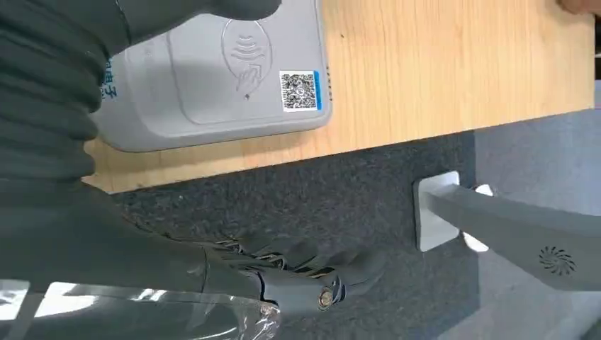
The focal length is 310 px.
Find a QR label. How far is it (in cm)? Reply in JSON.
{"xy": [299, 81], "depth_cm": 17.0}
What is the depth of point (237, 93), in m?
0.153
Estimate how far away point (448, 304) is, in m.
1.541
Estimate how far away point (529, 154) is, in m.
1.828
